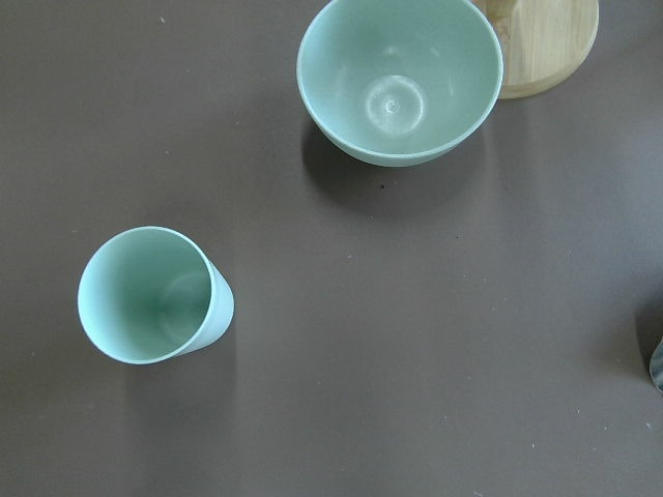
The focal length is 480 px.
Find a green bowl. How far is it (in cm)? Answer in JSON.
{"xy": [399, 77], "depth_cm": 36.4}
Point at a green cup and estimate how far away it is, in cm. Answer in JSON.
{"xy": [155, 302], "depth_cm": 33.9}
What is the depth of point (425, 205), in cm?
35.1
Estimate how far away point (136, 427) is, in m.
0.328
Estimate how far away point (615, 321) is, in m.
0.324
